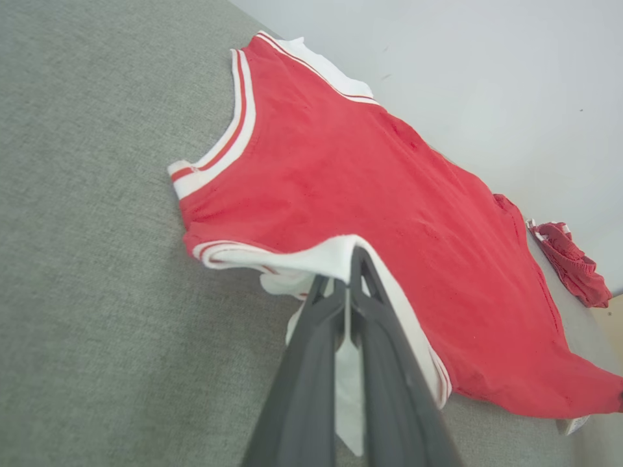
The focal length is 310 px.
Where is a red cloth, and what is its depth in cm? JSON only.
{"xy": [574, 266], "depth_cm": 48.5}
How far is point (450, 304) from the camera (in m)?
0.27
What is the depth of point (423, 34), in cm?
54.4
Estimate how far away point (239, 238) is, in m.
0.17
